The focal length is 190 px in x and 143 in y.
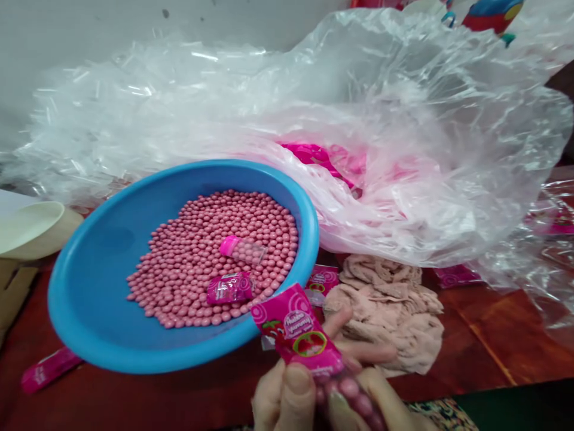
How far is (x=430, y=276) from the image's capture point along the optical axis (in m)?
0.26

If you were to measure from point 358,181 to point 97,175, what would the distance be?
0.58 meters

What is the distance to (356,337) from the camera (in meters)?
0.21

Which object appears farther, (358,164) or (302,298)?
(358,164)

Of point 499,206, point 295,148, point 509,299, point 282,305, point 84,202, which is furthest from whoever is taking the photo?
point 84,202

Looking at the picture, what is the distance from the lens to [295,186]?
0.800ft

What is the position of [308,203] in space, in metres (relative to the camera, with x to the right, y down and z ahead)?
(0.027, -0.020, 0.228)

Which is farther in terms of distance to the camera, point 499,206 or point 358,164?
point 358,164

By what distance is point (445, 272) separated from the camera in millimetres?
242

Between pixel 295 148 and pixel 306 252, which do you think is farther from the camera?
pixel 295 148

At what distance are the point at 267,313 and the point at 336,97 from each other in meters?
0.38

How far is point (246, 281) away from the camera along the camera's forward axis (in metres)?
0.22

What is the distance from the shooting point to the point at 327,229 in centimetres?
22.7

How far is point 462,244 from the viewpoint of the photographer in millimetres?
204

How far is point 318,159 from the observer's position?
0.38 m

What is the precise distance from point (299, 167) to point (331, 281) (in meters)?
0.22

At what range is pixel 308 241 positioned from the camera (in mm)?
201

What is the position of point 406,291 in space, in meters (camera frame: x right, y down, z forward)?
(0.140, 0.119, 0.226)

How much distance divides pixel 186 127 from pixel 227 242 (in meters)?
0.26

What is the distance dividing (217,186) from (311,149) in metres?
0.21

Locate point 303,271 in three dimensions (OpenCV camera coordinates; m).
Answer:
(0.016, 0.071, 0.183)

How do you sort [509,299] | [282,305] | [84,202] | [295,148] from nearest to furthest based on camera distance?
[282,305], [509,299], [295,148], [84,202]

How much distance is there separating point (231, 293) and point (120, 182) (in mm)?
451
